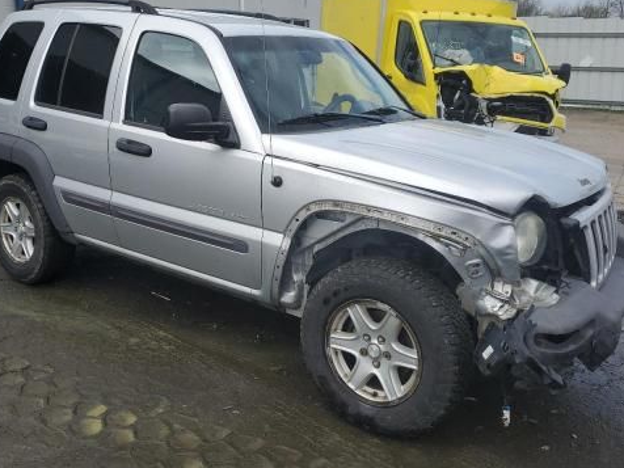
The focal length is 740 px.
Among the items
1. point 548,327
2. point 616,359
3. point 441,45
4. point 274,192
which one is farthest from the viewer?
point 441,45

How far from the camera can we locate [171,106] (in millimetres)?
3647

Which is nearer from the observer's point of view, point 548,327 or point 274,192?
point 548,327

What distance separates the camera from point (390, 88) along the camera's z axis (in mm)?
4974

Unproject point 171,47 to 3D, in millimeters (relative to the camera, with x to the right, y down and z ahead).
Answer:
(-812, -1073, 4223)

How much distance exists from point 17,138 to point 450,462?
3.47m

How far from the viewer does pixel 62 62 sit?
4732mm

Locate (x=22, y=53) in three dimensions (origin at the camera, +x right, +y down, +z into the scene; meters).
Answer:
(-1.98, -1.24, 5.03)

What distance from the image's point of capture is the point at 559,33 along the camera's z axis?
1986 cm

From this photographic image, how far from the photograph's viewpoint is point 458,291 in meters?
3.22

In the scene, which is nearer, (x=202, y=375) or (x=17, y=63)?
(x=202, y=375)

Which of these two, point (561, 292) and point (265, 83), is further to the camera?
point (265, 83)

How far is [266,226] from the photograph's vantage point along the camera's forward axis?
3697 millimetres

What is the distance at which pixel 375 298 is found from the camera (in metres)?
3.28

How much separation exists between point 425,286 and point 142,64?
2.23 meters

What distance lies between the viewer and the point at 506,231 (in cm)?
305

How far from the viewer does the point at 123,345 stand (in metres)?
4.35

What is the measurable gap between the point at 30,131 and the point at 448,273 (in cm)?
301

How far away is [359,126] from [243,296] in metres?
1.14

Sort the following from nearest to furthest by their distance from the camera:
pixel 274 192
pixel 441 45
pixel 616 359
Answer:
pixel 274 192, pixel 616 359, pixel 441 45

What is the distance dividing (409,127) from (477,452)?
5.94 feet

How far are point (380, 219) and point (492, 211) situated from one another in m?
0.50

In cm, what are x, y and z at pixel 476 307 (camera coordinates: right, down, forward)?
(70, 31, 314)
